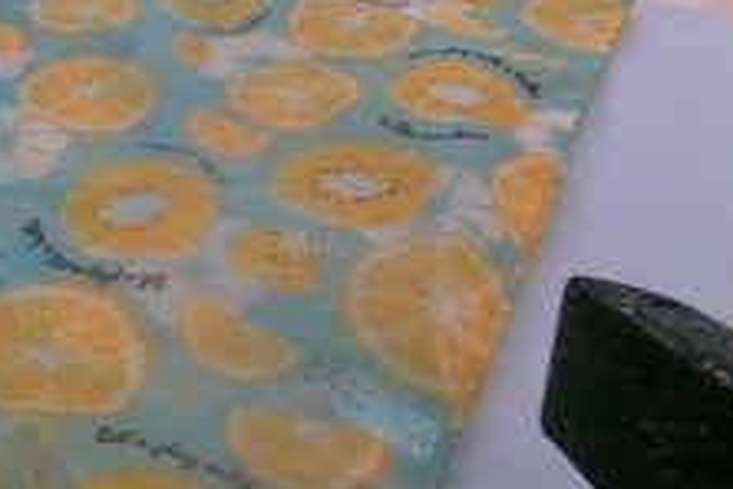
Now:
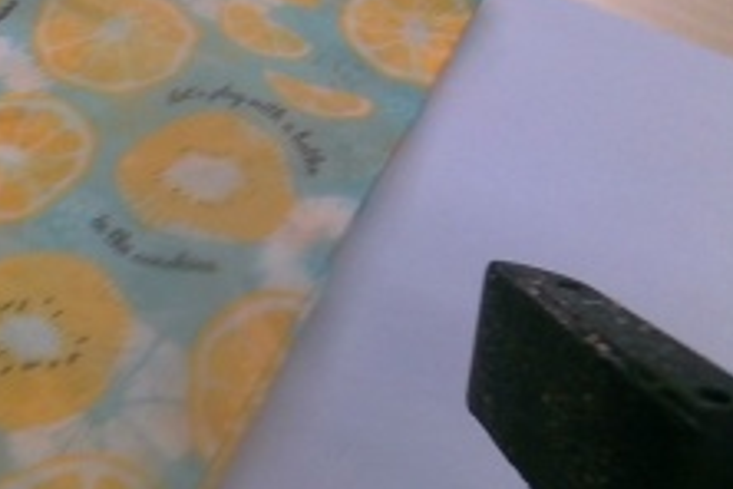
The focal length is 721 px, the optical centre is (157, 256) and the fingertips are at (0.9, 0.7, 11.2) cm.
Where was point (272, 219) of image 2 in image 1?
[516, 118]
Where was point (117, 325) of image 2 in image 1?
[422, 170]
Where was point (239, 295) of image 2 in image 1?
[511, 153]
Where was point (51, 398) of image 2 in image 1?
[384, 212]
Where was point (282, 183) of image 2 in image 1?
[514, 101]
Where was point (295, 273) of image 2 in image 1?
[545, 147]
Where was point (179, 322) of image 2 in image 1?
[473, 163]
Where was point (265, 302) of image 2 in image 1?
[531, 158]
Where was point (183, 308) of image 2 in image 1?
[469, 161]
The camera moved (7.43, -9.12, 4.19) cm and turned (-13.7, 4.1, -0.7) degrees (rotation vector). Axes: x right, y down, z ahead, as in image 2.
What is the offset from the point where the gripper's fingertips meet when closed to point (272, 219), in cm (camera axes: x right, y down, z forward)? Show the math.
Same point in image 1: (516, 118)
Lens distortion: small
Corrected for the turn = (516, 118) rotated by (13.7, -4.1, 0.7) degrees = (481, -60)
Shift in y = -60 − 219 = -279 px
Pixels from centre = -60 − 256 = -316 px
Depth = (focal length × move down − pixels from centre × move ahead) ÷ shift = (721 × (-9.12) − (-316) × 4.19) ÷ (-279) = (-6575.52 − (-1324.04)) ÷ (-279) = -5251.48 ÷ (-279) = 18.8 cm
Right of the camera = (x − centre x) × depth ÷ focal length = (272 − 157) × 18.8 ÷ 721 = 3.0 cm
Down from the camera = (y − centre y) × depth ÷ focal length = (219 − 256) × 18.8 ÷ 721 = -1.0 cm
From the fingertips = (right, down, depth) − fingertips = (3.0, -1.0, 18.8) − (0.9, 0.7, 11.2) = (2.1, -1.7, 7.6) cm
Between the fingers? no
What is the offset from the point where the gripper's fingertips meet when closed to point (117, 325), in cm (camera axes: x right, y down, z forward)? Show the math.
Same point in image 1: (422, 170)
Lens distortion: small
Corrected for the turn = (422, 170) rotated by (13.7, -4.1, 0.7) degrees = (380, -6)
Shift in y = -6 − 325 = -331 px
Pixels from centre = -6 − 256 = -262 px
Depth = (focal length × move down − pixels from centre × move ahead) ÷ shift = (721 × (-9.12) − (-262) × 4.19) ÷ (-331) = (-6575.52 − (-1097.78)) ÷ (-331) = -5477.74 ÷ (-331) = 16.5 cm
Right of the camera = (x − centre x) × depth ÷ focal length = (117 − 157) × 16.5 ÷ 721 = -0.9 cm
Down from the camera = (y − centre y) × depth ÷ focal length = (325 − 256) × 16.5 ÷ 721 = 1.6 cm
From the fingertips = (right, down, depth) − fingertips = (-0.9, 1.6, 16.5) − (0.9, 0.7, 11.2) = (-1.8, 0.9, 5.3) cm
Between the fingers? no
